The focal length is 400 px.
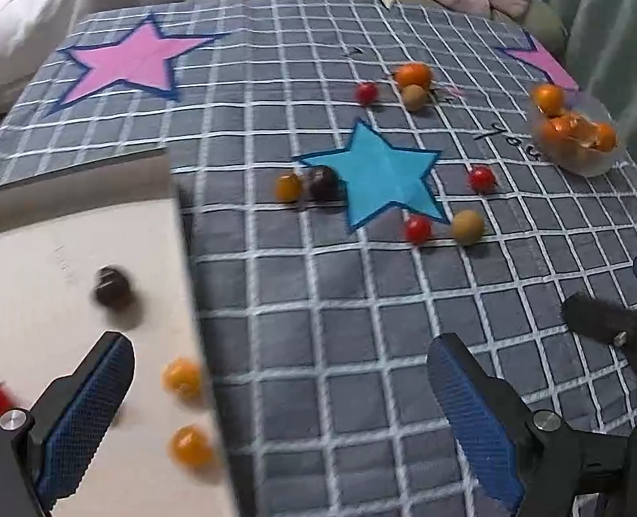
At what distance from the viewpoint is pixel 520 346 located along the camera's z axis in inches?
9.97

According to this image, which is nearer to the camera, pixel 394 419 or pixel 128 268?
pixel 394 419

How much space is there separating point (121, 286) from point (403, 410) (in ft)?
0.606

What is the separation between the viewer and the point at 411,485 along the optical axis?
200 mm

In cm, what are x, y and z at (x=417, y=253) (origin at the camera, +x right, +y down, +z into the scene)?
(7.2, -0.3, 28.7)

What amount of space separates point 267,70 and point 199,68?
0.078 metres

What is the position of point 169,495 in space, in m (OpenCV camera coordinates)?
(-0.077, 0.131, 0.181)

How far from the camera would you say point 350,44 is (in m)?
0.451

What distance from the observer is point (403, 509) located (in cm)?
19.2

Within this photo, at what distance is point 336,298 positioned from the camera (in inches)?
10.26

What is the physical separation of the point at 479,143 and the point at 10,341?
43.3 cm

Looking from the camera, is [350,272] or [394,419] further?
[350,272]

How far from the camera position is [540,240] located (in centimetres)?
30.7

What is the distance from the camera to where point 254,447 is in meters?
0.205

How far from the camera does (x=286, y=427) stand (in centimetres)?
21.3

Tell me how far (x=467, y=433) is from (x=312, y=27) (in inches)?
20.39

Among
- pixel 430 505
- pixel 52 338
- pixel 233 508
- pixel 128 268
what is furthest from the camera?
pixel 128 268

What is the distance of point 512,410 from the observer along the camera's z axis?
3.10 inches

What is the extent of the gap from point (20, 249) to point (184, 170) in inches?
5.86

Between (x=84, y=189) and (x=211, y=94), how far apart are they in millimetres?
168

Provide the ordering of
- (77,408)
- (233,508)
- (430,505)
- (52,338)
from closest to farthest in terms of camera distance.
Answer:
1. (77,408)
2. (233,508)
3. (430,505)
4. (52,338)

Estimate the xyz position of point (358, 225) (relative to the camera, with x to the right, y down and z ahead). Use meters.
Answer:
(0.029, -0.024, 0.296)

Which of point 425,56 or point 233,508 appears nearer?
point 233,508
